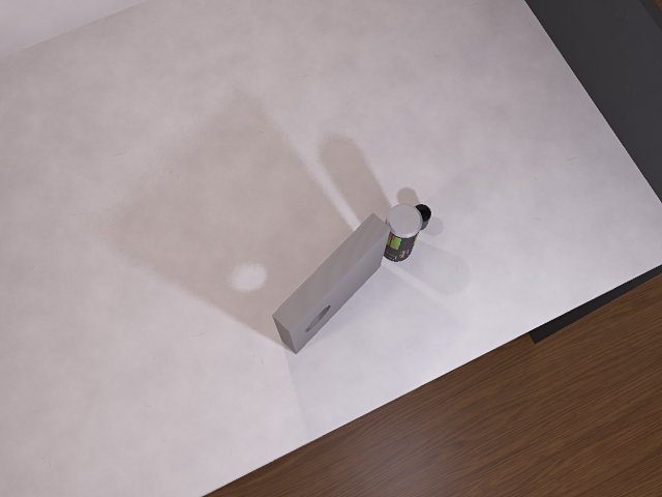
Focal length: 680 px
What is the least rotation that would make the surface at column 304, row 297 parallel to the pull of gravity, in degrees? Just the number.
90
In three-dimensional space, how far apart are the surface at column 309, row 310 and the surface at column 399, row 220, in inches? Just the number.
8
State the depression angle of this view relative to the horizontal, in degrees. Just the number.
73
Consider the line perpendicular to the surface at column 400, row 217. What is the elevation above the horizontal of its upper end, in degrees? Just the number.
90
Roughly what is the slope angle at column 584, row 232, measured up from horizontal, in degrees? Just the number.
0
